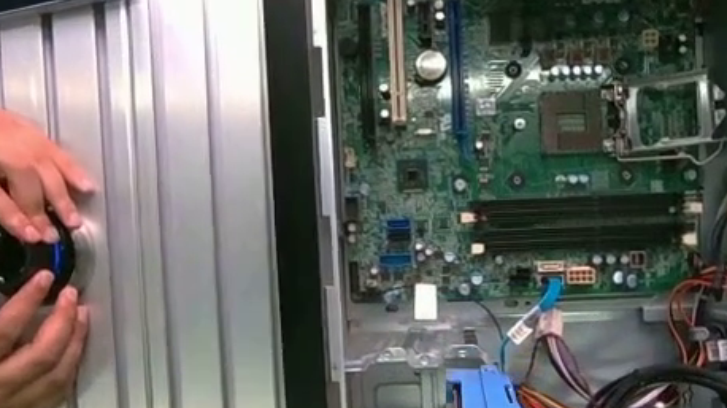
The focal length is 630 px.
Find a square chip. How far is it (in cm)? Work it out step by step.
Location: (569, 113)
Opposite edges: (540, 122), (602, 122)
Apparent size = 602 - 540 = 62 px
Real size ≈ 4.2 cm
Distance from the camera = focal length * real size / apparent size = 630 * 4.2 / 62 = 42.7 cm
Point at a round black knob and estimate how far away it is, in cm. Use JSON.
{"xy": [0, 261], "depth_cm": 41.1}
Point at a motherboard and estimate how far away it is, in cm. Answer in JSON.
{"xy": [523, 86], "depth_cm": 42.4}
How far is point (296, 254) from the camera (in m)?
0.28
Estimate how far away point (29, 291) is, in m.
0.41
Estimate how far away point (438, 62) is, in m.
0.42
